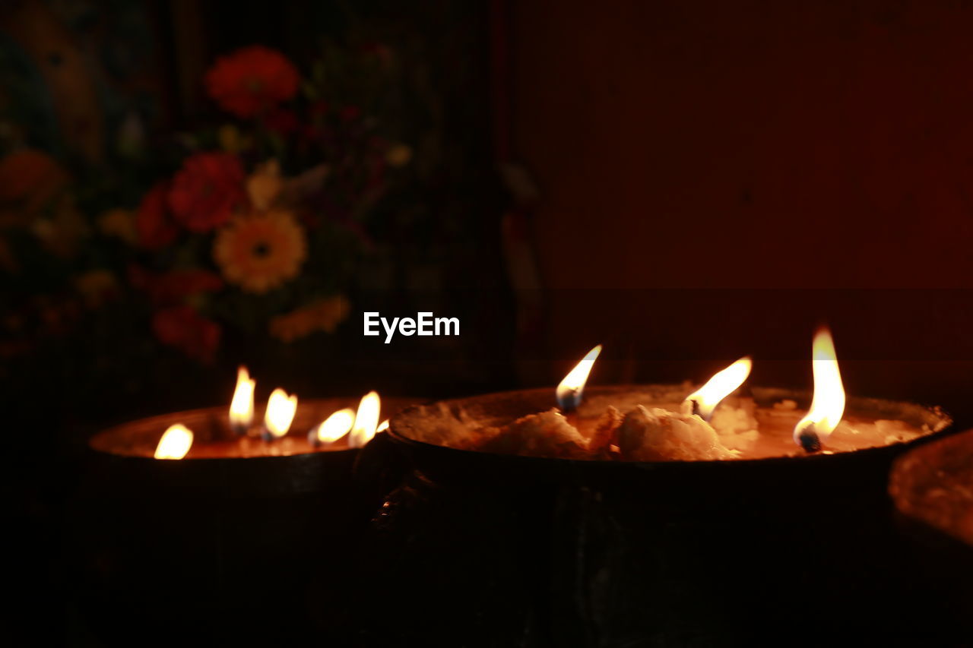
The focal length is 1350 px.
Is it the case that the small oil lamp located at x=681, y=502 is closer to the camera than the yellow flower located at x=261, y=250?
yes
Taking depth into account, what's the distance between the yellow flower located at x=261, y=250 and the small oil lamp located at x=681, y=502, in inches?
They're about 23.8in apart.
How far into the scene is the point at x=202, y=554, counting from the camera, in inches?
The point at x=202, y=554 sits about 32.0in away.
